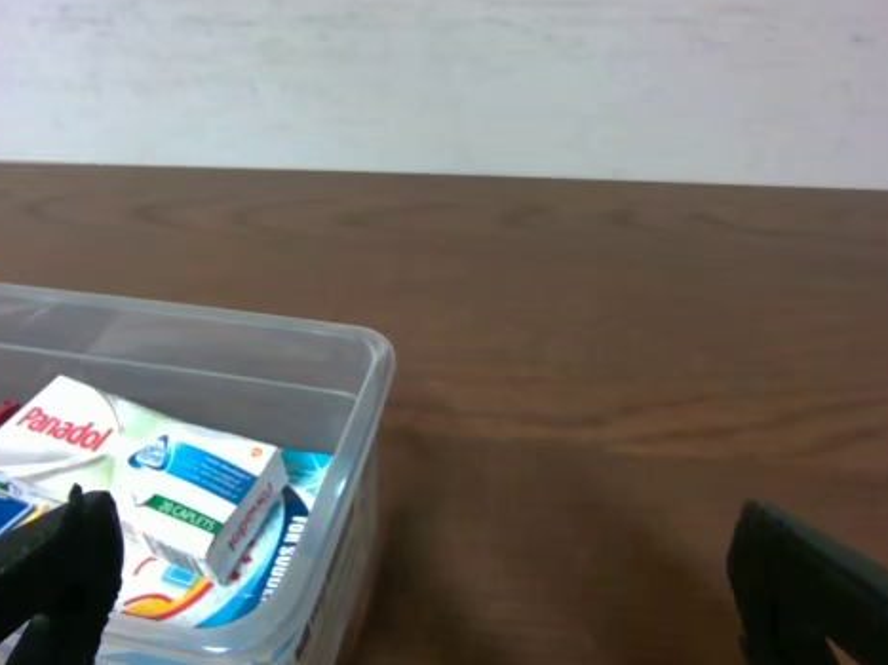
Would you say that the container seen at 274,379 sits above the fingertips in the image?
Yes.
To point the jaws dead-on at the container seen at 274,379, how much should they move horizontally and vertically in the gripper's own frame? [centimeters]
Move the gripper 6.7 centimeters left and 6.6 centimeters down.
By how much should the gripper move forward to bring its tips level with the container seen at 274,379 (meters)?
Something like 0.166 meters.
